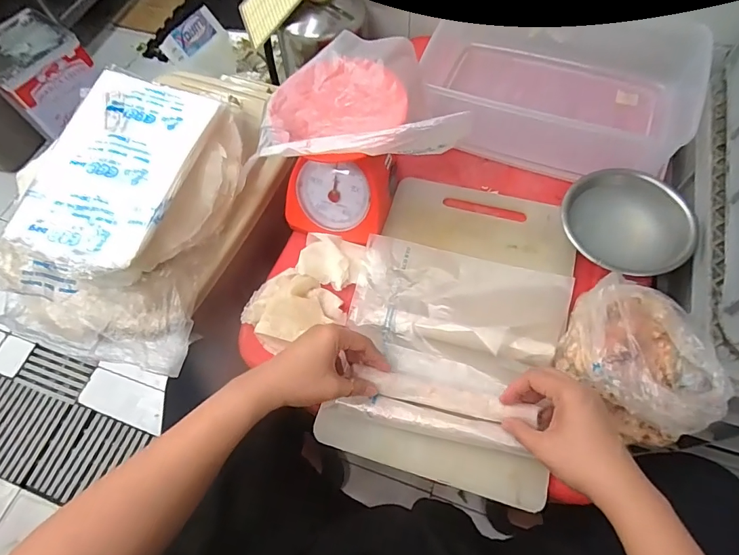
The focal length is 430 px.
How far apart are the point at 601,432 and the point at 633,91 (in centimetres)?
60.3

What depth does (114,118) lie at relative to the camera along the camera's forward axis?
1.857ft

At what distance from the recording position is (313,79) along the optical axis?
54.5 cm

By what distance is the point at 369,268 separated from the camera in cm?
54.1

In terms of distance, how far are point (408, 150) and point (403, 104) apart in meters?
0.075

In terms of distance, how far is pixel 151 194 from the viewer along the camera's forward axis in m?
0.526

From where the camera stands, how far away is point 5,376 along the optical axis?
1189 millimetres

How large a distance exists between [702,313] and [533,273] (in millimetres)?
196

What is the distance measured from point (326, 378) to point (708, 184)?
22.26 inches

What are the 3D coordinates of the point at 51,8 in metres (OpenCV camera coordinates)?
(-1.100, -0.931, 1.491)

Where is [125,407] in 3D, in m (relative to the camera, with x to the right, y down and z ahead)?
(-0.651, 0.346, 1.147)

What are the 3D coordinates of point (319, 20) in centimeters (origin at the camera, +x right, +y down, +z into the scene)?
(-9.2, -47.5, 79.6)

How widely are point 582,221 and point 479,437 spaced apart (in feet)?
1.042

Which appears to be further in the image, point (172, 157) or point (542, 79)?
point (542, 79)

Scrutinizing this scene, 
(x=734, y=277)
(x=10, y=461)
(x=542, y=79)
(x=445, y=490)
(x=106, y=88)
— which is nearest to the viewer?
(x=734, y=277)

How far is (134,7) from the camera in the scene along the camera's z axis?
1895 mm

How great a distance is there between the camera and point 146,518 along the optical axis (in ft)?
1.120

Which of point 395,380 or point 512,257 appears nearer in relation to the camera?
point 395,380

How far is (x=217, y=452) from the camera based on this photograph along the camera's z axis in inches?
14.99

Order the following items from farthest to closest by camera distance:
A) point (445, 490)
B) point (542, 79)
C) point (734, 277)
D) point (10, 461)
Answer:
point (10, 461) > point (445, 490) > point (542, 79) > point (734, 277)

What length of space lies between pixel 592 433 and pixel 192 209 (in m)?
0.516

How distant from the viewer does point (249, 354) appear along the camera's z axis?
1.832 feet
